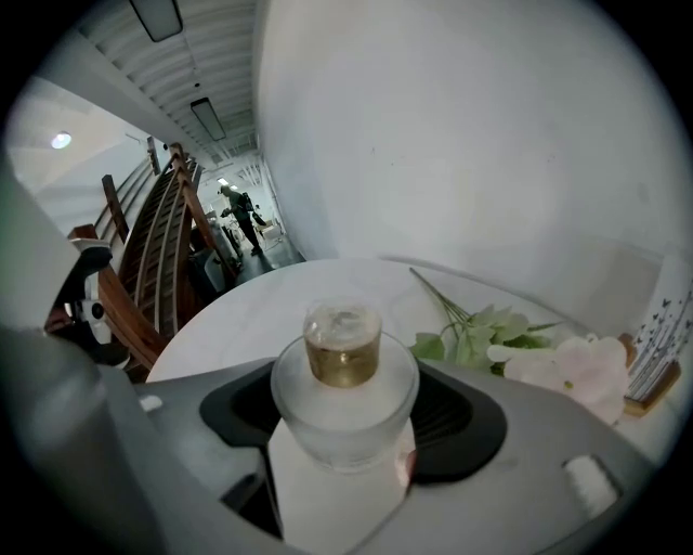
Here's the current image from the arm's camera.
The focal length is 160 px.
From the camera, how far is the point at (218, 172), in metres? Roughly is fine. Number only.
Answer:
3.2
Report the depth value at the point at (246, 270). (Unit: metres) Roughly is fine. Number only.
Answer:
2.8
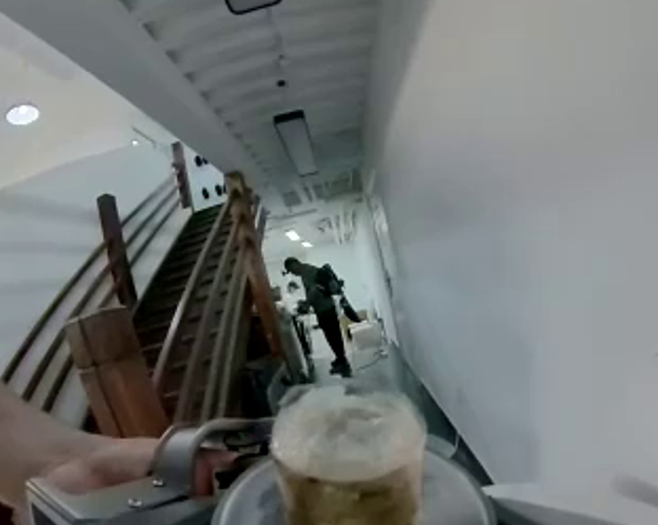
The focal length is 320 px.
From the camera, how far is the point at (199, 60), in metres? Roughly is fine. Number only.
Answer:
1.7
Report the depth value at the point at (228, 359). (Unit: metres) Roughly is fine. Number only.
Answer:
1.9
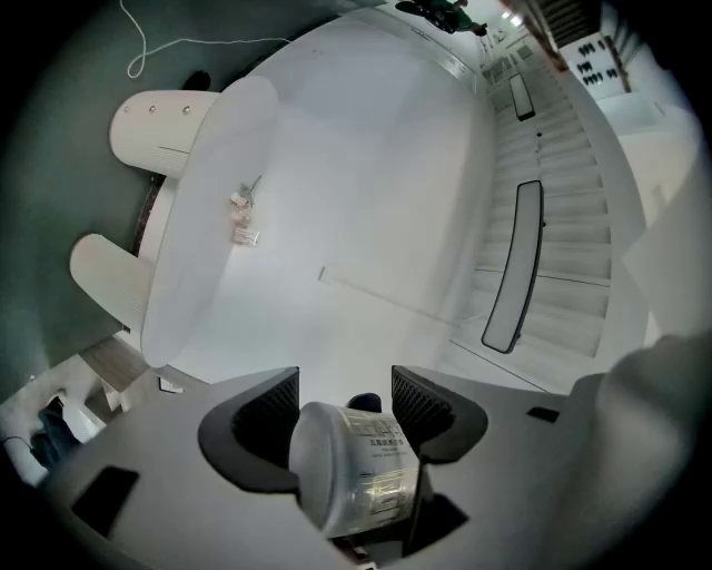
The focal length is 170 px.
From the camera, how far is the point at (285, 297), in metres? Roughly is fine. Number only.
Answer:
0.5
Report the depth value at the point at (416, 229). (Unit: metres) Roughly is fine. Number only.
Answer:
0.6
